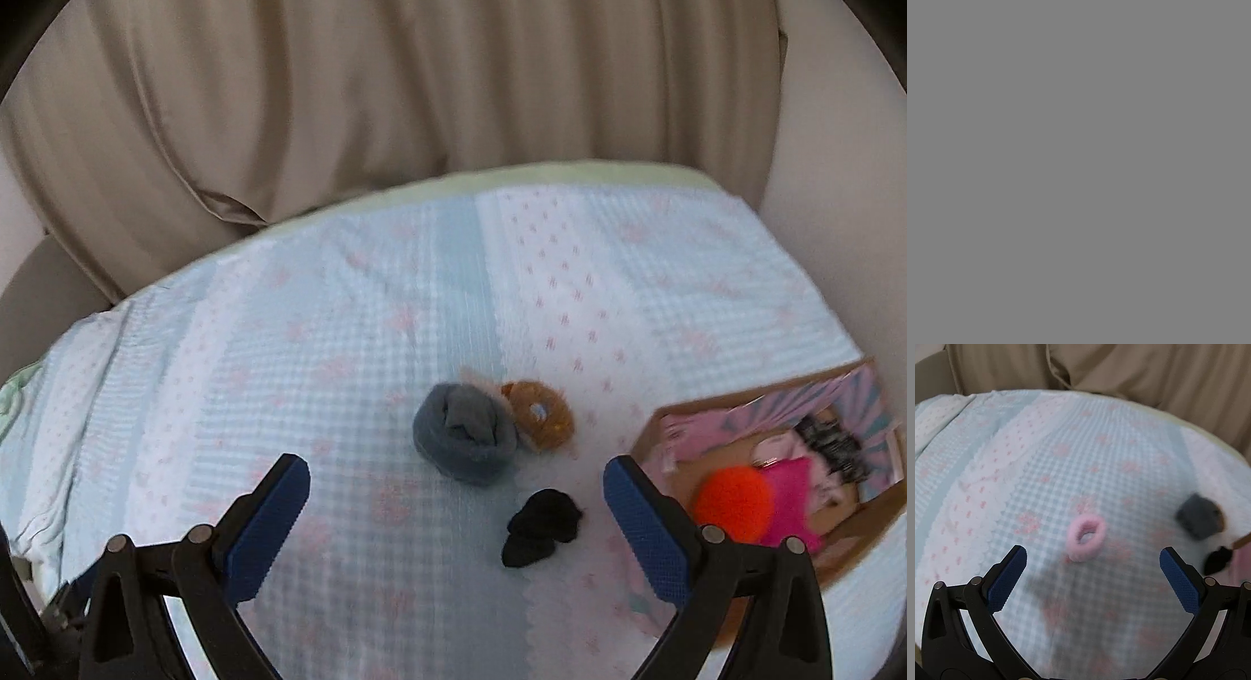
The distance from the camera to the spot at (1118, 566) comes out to 248 mm.
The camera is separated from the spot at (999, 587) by 71 mm.
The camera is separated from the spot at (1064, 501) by 298 mm.
